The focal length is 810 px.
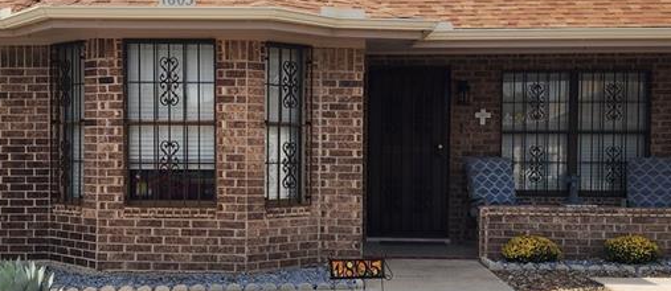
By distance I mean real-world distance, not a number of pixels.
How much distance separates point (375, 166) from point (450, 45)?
2086 millimetres

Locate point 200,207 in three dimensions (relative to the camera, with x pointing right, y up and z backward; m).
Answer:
(-1.27, -0.58, -7.51)

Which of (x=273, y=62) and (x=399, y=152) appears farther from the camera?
(x=399, y=152)

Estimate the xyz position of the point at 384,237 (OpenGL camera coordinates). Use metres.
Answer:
(0.60, -1.15, -10.26)

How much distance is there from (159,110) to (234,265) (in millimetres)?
1615

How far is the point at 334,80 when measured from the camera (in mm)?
8009

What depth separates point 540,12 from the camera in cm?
908

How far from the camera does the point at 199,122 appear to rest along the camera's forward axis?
7.48m

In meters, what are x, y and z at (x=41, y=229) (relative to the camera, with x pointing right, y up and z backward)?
(-3.01, -0.87, -8.03)

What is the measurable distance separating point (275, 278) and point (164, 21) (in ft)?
8.33

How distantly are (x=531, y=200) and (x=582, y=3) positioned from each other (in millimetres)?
2402

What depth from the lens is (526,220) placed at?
8691 mm

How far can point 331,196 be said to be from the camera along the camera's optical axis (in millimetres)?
8126

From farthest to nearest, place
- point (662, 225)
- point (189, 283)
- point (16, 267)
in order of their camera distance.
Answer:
point (662, 225)
point (189, 283)
point (16, 267)

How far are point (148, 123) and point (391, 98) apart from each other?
3666 millimetres

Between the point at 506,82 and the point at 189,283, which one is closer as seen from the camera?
the point at 189,283

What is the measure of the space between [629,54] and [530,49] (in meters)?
1.67

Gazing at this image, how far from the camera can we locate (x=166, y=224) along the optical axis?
7.49 metres

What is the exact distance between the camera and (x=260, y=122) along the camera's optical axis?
24.7 ft

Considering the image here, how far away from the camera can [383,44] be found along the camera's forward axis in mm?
8647

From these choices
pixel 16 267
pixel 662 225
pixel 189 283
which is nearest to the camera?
pixel 16 267

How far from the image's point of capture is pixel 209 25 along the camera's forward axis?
23.2 ft

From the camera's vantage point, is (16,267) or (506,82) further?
(506,82)
